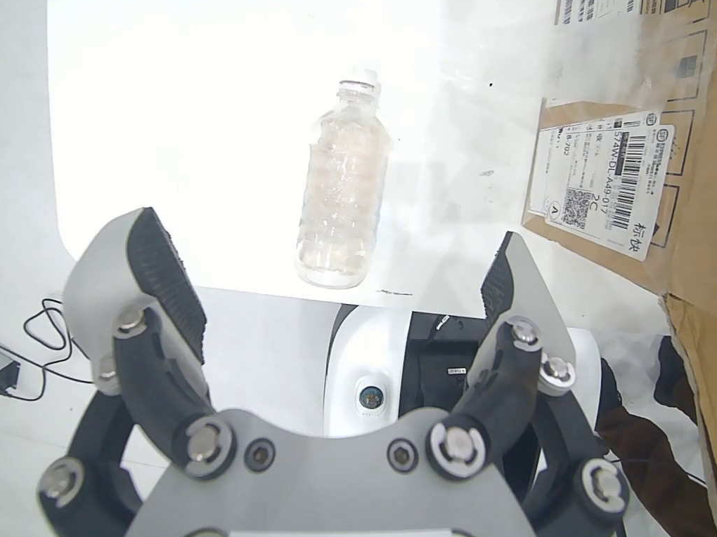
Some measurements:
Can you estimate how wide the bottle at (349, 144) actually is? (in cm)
About 6.4 centimetres, judging by the image.
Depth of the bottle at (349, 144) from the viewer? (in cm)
The bottle at (349, 144) sits about 26.5 centimetres away.
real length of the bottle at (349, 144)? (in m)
Around 0.200 metres, longest side.
